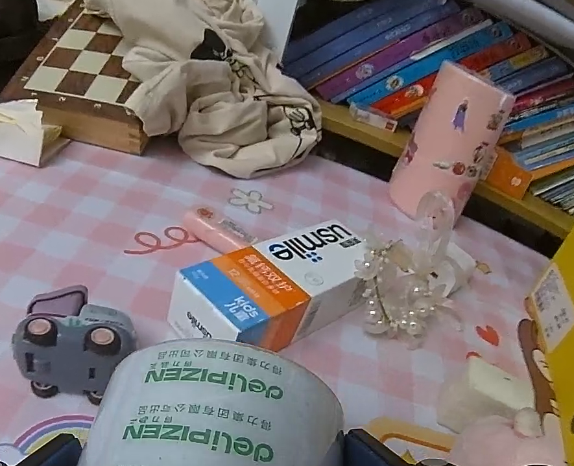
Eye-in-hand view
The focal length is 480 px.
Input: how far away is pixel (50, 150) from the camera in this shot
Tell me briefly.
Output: About 0.391 meters.
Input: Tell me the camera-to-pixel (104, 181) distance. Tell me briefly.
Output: It's about 0.380 meters away.
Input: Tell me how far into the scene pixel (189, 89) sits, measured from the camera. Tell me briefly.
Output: That's 0.416 meters.
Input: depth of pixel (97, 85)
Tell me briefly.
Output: Roughly 0.407 meters from the viewpoint.
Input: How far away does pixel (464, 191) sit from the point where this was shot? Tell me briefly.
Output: Close to 0.477 meters.
